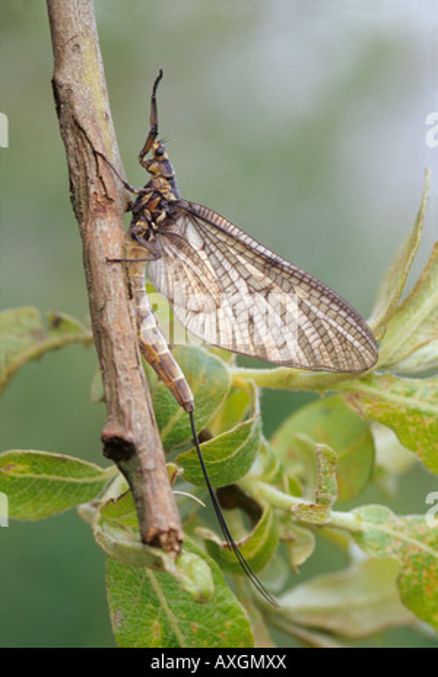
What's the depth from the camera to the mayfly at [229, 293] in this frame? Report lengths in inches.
3.3 in.
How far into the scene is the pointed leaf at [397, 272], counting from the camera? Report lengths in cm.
8.1 cm.
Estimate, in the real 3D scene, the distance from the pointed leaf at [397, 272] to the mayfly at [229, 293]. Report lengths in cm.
1.3 cm.
